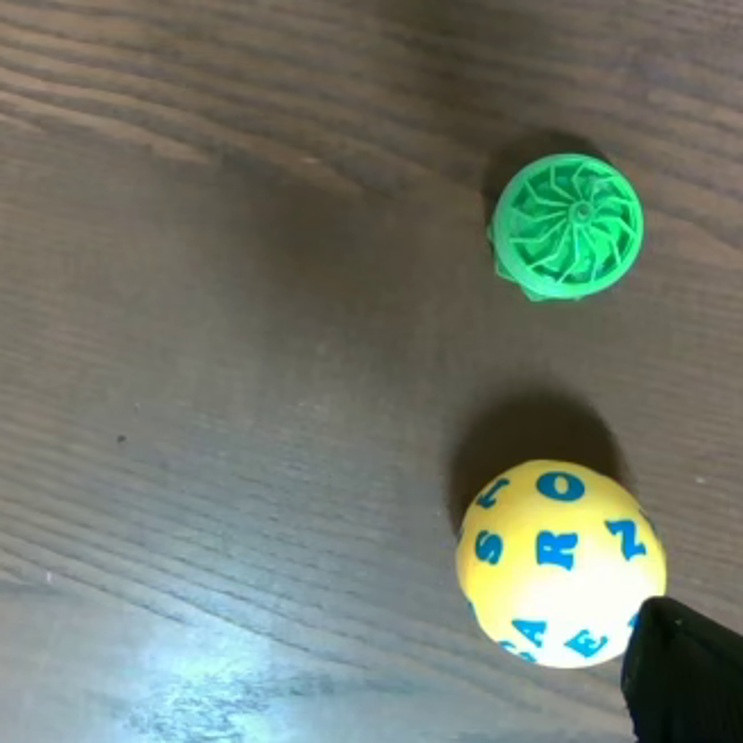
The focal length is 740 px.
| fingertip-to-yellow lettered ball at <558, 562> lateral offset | 88 mm to the right |
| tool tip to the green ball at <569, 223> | 213 mm |
